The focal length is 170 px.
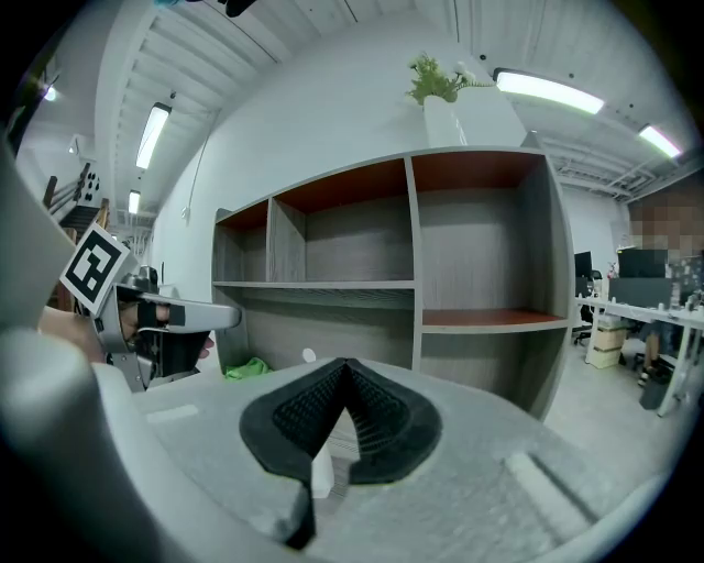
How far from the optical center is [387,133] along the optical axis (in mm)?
364

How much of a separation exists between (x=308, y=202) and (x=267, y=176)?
1.096ft

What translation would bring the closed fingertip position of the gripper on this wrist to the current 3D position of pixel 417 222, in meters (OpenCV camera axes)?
(0.104, -0.135, 0.119)

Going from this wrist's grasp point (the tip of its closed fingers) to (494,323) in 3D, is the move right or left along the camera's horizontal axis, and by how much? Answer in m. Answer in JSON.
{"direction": "right", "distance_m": 0.212}

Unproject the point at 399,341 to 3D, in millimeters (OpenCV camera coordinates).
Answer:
(113, 144, 361)

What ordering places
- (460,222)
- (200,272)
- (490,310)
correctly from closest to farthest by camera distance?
(490,310)
(460,222)
(200,272)

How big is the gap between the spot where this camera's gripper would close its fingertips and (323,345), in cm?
36.9

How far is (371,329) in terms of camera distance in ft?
1.277

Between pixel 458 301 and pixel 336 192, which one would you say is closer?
pixel 458 301

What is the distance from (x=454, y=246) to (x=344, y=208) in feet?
0.926

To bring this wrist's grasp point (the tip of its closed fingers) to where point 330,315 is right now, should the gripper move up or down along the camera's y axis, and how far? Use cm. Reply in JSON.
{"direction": "down", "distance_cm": 4.3}

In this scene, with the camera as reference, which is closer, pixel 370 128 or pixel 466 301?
pixel 466 301

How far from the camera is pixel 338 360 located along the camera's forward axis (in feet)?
0.355

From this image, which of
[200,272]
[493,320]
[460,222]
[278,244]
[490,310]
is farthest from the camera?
[200,272]

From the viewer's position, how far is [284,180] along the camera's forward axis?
1.663 feet

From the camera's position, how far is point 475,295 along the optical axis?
0.297 meters

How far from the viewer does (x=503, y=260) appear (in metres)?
0.272

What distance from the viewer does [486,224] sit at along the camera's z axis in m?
0.284

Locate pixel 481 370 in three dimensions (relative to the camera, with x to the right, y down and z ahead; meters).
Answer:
(0.288, 0.202, 0.285)

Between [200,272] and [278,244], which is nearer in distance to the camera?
[278,244]

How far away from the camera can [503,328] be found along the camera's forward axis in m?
0.176

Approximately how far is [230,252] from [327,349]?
48.2 centimetres

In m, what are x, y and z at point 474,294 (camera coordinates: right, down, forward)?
(0.257, 0.031, 0.298)

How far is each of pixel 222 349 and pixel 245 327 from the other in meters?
0.123

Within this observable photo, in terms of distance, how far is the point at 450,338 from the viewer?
1.034 feet

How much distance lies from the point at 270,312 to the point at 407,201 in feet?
1.730

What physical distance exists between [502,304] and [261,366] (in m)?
0.718
